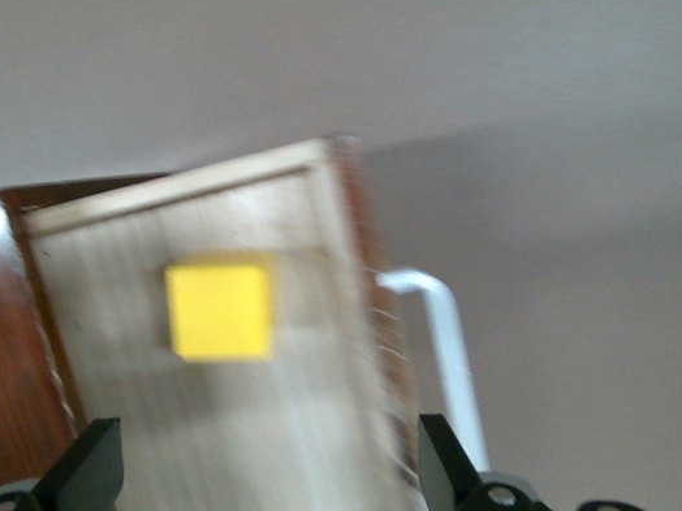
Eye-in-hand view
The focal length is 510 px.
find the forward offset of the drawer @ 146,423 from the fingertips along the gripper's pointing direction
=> 10.8 centimeters
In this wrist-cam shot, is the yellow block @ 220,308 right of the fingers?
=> No
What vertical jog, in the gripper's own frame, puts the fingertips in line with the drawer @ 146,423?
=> 5.3 centimeters down
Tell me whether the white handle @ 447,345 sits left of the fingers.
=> No
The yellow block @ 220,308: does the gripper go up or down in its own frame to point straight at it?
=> Up
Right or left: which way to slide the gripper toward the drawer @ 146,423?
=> Left
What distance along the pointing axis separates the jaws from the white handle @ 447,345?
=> 12.0 centimeters
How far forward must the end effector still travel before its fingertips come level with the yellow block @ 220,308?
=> 6.4 centimeters
